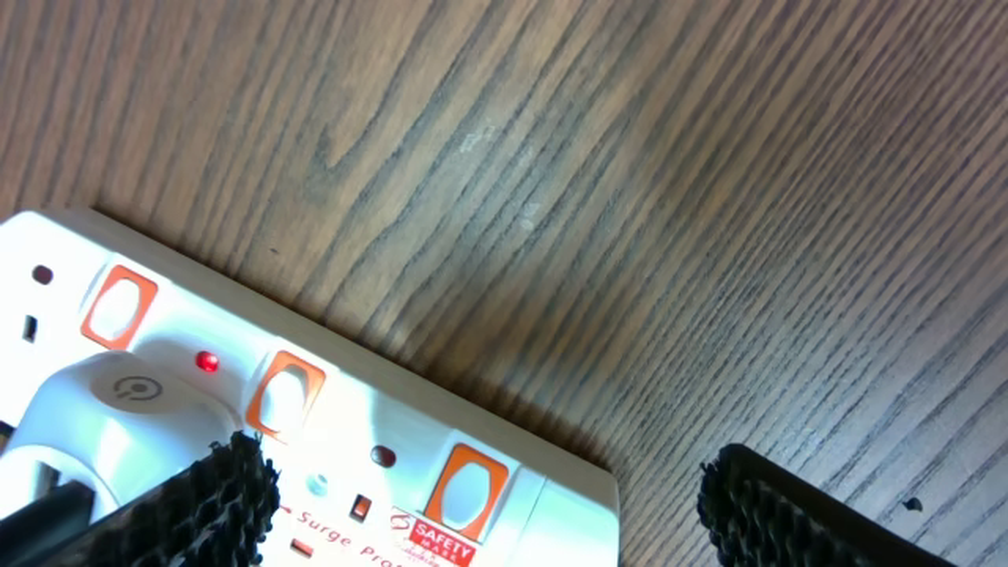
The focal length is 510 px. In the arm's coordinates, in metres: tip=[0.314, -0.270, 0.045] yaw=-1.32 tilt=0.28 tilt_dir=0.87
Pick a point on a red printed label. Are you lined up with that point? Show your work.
Red printed label: at (435, 541)
Where the gripper would land: (530, 369)
Offset right in the image ≈ -0.021 m
Offset up in the image ≈ -0.038 m
Image right, in the arm's axes = (cos(yaw), sin(yaw)) = (cos(-1.32), sin(-1.32)) = (0.248, -0.969)
Image up, in the arm's axes = (-sin(yaw), cos(yaw)) = (0.969, 0.248)
Move = offset right × image right + offset up × image up = -0.021 × (0.248, -0.969) + (-0.038) × (0.969, 0.248) = (-0.042, 0.011) m
New position = tip + move = (0.314, -0.270) + (-0.042, 0.011) = (0.272, -0.259) m
Length of the move = √((-0.042)² + 0.011²) = 0.043 m
Lined up (within 0.02 m)? 0.043 ≥ 0.02, so no
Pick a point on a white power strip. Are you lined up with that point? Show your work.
White power strip: at (484, 498)
Where the gripper would land: (530, 369)
Offset right in the image ≈ -0.009 m
Offset up in the image ≈ -0.026 m
Image right, in the arm's axes = (cos(yaw), sin(yaw)) = (cos(-1.32), sin(-1.32)) = (0.248, -0.969)
Image up, in the arm's axes = (-sin(yaw), cos(yaw)) = (0.969, 0.248)
Move = offset right × image right + offset up × image up = -0.009 × (0.248, -0.969) + (-0.026) × (0.969, 0.248) = (-0.027, 0.002) m
New position = tip + move = (0.314, -0.270) + (-0.027, 0.002) = (0.287, -0.268) m
Length of the move = √((-0.027)² + 0.002²) = 0.027 m
Lined up (within 0.02 m)? 0.027 ≥ 0.02, so no
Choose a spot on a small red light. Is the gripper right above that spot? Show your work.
Small red light: at (208, 361)
Where the gripper would land: (530, 369)
Offset right in the image ≈ -0.084 m
Offset up in the image ≈ 0.005 m
Image right, in the arm's axes = (cos(yaw), sin(yaw)) = (cos(-1.32), sin(-1.32)) = (0.248, -0.969)
Image up, in the arm's axes = (-sin(yaw), cos(yaw)) = (0.969, 0.248)
Move = offset right × image right + offset up × image up = -0.084 × (0.248, -0.969) + 0.005 × (0.969, 0.248) = (-0.016, 0.083) m
New position = tip + move = (0.314, -0.270) + (-0.016, 0.083) = (0.298, -0.187) m
Length of the move = √((-0.016)² + 0.083²) = 0.085 m
Lined up (within 0.02 m)? 0.085 ≥ 0.02, so no
